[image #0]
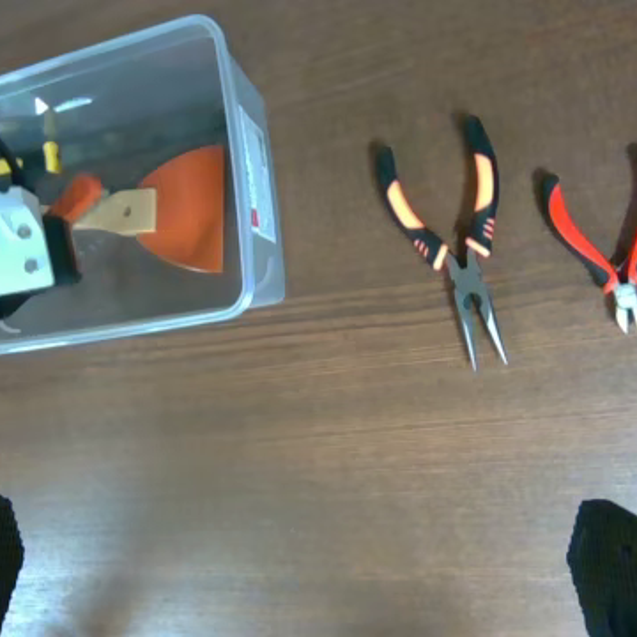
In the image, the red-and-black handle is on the right.
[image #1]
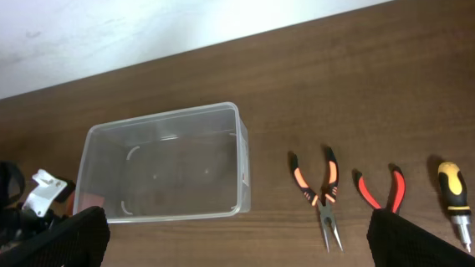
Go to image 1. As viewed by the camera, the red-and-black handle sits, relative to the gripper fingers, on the right.
